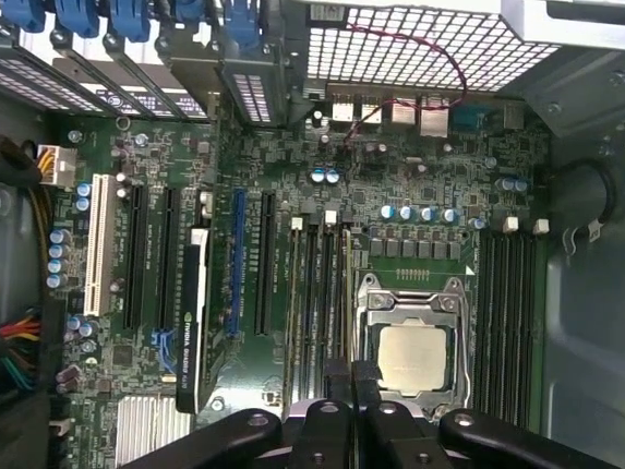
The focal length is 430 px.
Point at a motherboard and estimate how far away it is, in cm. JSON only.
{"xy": [230, 256], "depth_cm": 24.9}
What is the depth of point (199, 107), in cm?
24.9
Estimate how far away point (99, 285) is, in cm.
25.7
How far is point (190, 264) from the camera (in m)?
0.207
